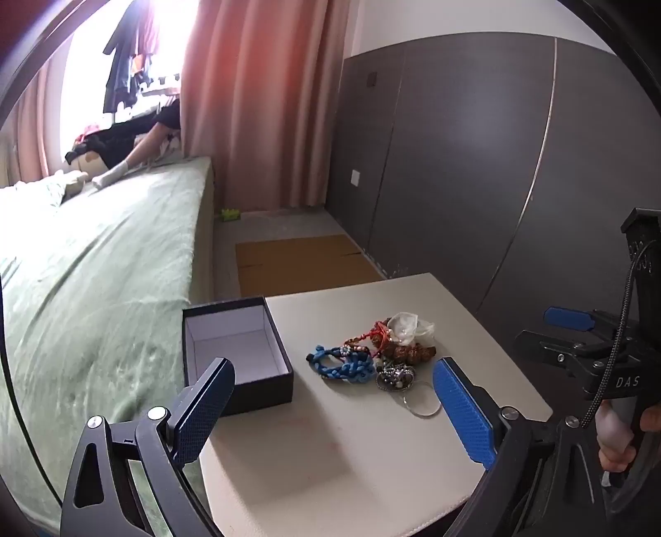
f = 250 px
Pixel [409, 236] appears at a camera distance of 41.1 inches.
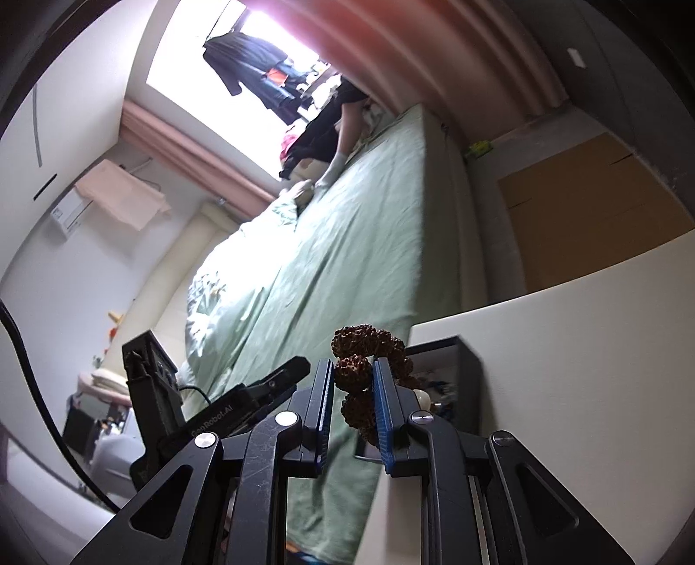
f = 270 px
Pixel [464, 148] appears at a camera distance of 51.0 inches.
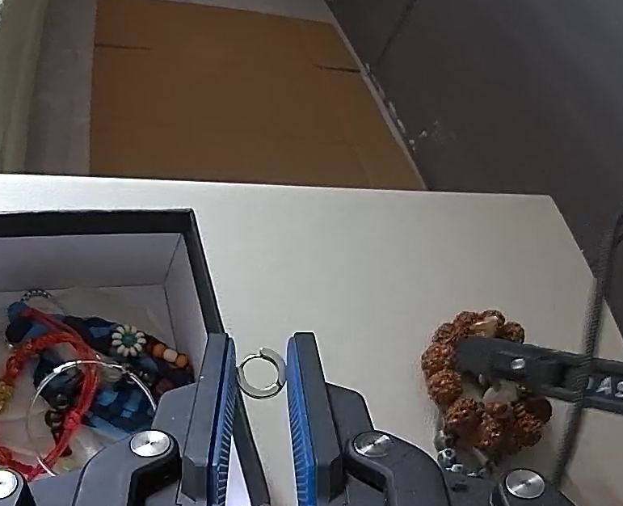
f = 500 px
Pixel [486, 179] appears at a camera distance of 36.1 inches.
